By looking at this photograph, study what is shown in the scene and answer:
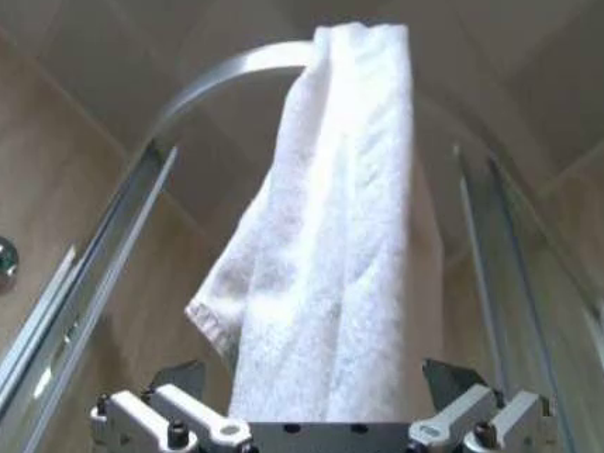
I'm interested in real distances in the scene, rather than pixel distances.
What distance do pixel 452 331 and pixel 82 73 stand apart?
1170 mm

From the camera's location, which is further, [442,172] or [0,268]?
[442,172]

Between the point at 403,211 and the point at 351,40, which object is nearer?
the point at 403,211

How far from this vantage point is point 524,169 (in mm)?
1242

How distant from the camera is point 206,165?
52.93 inches

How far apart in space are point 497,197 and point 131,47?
0.959 m

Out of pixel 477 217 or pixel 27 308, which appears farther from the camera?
pixel 27 308

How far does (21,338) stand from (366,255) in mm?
909

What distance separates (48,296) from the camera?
1013 millimetres

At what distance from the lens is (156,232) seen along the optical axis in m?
1.353

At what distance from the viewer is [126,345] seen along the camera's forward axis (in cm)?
114.4

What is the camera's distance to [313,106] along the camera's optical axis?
1.909ft

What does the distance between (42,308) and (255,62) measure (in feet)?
2.069

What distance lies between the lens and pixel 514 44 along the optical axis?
1.095 m

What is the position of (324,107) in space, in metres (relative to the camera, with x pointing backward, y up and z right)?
(-0.579, 0.113, 0.029)

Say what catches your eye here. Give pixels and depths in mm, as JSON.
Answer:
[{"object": "white towel", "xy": [324, 256], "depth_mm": 388}]

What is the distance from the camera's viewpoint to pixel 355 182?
41.6 cm

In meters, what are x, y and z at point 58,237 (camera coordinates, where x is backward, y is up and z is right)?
(-1.127, -0.019, -0.608)
